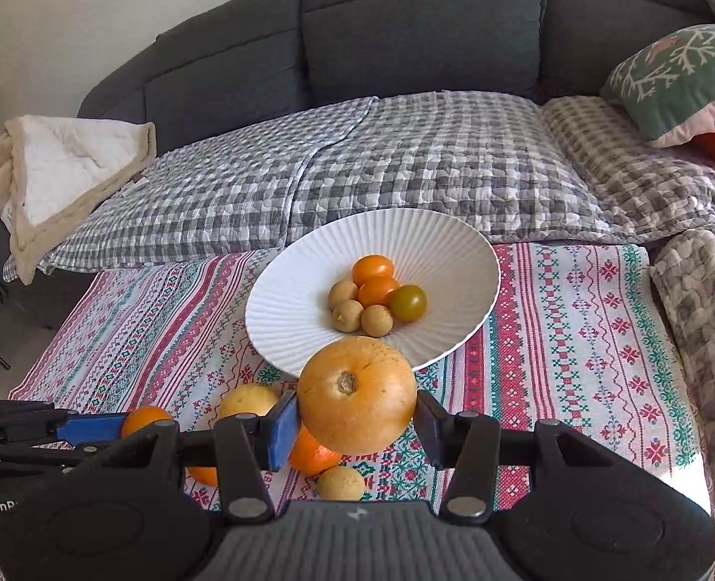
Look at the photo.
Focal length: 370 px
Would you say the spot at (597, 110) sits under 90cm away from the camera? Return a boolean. true
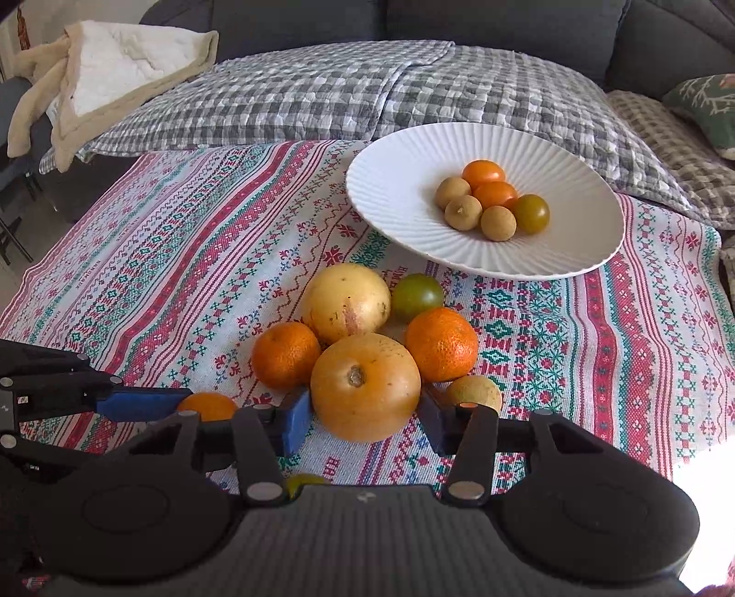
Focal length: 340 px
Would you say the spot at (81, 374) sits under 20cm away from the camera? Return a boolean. true
